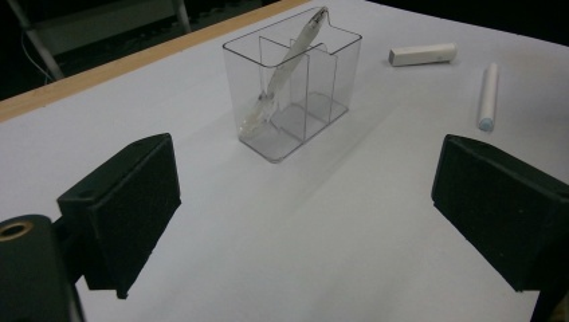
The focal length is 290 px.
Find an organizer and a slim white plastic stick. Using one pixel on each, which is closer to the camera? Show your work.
Organizer: pixel (310, 102), depth: about 27.2 cm
Slim white plastic stick: pixel (486, 116), depth: about 31.4 cm
Depths: 27.2 < 31.4
Closer to the camera: organizer
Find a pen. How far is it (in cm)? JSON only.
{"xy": [259, 117], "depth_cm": 25.9}
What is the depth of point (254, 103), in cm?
25.2
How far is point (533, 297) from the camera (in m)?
0.195
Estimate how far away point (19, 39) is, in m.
1.354
